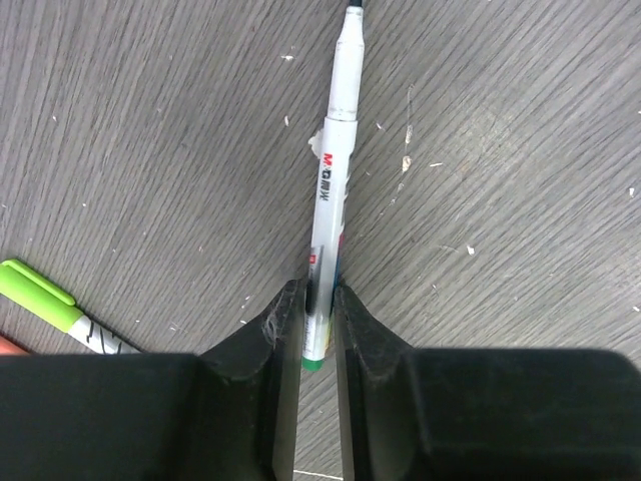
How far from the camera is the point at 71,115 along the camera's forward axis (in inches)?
5.37

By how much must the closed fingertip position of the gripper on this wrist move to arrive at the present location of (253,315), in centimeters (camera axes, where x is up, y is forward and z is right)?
(-1.3, 1.4, -2.6)

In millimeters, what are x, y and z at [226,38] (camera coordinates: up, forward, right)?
(61, 117, -28)

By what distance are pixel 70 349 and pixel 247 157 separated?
14.2 centimetres

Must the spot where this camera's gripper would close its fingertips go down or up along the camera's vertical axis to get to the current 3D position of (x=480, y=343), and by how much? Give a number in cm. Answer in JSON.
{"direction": "down", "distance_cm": 2.2}

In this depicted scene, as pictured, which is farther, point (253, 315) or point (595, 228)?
point (253, 315)

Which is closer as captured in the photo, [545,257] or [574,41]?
[574,41]

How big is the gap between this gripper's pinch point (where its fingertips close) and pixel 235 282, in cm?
3.3

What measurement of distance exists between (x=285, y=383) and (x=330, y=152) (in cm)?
7.0

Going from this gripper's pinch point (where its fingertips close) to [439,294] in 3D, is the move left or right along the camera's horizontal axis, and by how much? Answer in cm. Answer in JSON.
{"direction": "right", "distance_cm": 4.6}

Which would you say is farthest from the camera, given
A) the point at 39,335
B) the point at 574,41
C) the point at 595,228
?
the point at 39,335

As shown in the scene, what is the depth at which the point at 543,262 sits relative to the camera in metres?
0.133

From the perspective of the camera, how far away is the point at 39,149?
5.69 inches

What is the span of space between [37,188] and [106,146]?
3.9 cm

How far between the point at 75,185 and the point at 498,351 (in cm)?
16.1

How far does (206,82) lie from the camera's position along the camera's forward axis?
12.4 centimetres

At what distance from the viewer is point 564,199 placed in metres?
0.123

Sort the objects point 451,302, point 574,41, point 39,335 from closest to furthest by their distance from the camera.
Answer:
point 574,41, point 451,302, point 39,335

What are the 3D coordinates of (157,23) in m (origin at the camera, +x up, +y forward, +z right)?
(0.067, 0.118, -0.050)

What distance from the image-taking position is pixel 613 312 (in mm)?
137

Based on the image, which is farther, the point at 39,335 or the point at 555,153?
the point at 39,335

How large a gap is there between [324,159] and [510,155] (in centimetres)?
5.7

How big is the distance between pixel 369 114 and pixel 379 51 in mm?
18

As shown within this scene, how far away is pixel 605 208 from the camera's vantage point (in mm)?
122

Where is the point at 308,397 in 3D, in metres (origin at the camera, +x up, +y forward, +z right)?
(-0.071, 0.180, -0.005)

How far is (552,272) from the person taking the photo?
5.27 inches

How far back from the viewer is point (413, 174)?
0.127 meters
